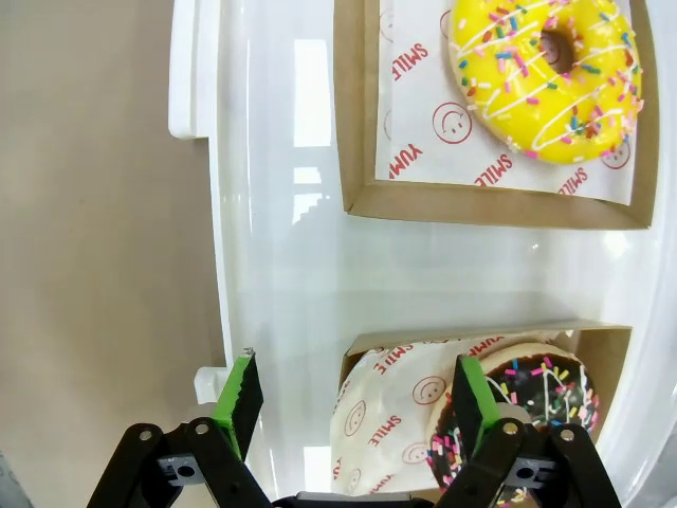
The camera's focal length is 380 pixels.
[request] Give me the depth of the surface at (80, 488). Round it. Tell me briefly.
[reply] The camera depth at the surface at (80, 488) is 22 cm.
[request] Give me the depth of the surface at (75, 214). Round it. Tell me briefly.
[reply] The camera depth at the surface at (75, 214) is 16 cm.
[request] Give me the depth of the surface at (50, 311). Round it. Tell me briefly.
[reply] The camera depth at the surface at (50, 311) is 18 cm.
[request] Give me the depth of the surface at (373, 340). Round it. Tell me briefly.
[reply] The camera depth at the surface at (373, 340) is 17 cm.
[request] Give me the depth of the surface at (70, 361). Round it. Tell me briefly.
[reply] The camera depth at the surface at (70, 361) is 19 cm.
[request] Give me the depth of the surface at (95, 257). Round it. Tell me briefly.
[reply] The camera depth at the surface at (95, 257) is 17 cm.
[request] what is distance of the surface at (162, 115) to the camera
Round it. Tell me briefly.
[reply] The camera depth at the surface at (162, 115) is 15 cm.
